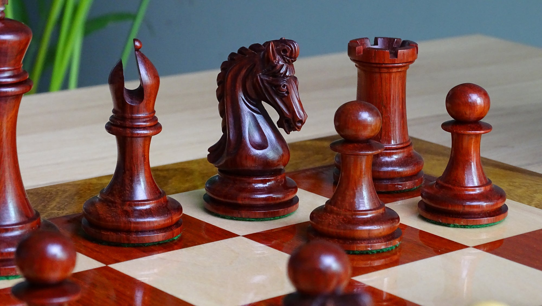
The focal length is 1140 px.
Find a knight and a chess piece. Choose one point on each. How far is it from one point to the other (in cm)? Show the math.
Knight: pixel (255, 133), depth ≈ 49.8 cm
Chess piece: pixel (132, 169), depth ≈ 47.1 cm
Gap across the image ≈ 5.2 cm
Depth gap = 49.8 − 47.1 = 2.7 cm
Straight-line distance = √(gap across the image² + depth gap²) = √(5.2² + 2.7²) = 5.9 cm
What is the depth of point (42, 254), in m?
0.328
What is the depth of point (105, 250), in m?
0.462
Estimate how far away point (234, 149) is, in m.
0.497
